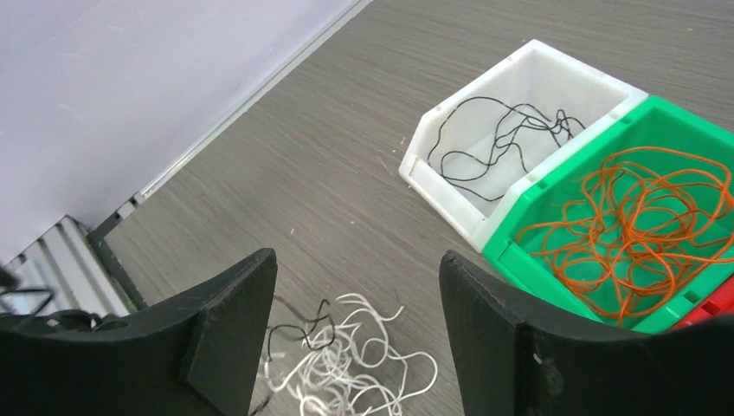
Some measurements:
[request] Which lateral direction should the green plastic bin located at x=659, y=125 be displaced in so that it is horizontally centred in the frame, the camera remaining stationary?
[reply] left
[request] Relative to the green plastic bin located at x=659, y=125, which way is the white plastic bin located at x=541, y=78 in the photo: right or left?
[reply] left
